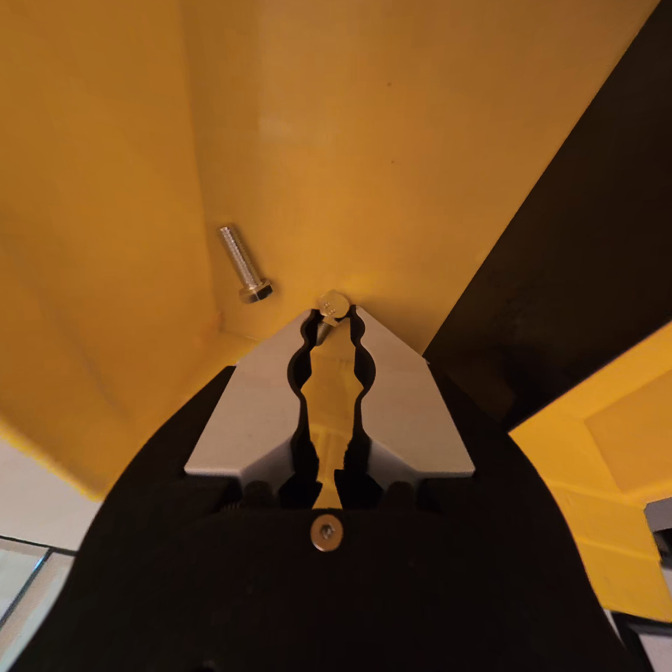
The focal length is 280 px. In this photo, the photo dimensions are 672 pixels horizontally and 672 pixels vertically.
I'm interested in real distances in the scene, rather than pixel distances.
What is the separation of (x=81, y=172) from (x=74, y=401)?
7.0 cm

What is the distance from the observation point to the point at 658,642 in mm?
425

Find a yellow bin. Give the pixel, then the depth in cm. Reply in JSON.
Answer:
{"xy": [364, 145], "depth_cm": 10.4}

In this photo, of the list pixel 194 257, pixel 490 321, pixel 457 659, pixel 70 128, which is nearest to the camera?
pixel 457 659

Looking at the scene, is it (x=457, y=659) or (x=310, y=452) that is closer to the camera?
(x=457, y=659)

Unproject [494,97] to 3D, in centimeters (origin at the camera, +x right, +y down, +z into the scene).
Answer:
(5.1, -7.6, 9.0)

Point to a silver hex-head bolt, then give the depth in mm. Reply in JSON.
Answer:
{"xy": [331, 303], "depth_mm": 143}

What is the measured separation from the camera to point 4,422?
0.241 feet

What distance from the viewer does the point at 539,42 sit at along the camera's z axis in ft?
0.265

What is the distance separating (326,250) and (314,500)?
0.120 metres

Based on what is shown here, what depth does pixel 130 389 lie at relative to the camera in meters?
0.117

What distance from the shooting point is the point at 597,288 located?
0.230ft

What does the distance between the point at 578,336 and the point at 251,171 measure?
0.411 feet

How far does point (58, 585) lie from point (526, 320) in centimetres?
291.5

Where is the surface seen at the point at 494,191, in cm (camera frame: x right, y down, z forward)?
(6.1, -5.6, 10.8)

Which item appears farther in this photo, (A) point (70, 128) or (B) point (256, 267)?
(B) point (256, 267)

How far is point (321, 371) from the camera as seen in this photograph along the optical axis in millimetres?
180

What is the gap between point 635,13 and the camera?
75 mm

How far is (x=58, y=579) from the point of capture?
5.849 ft
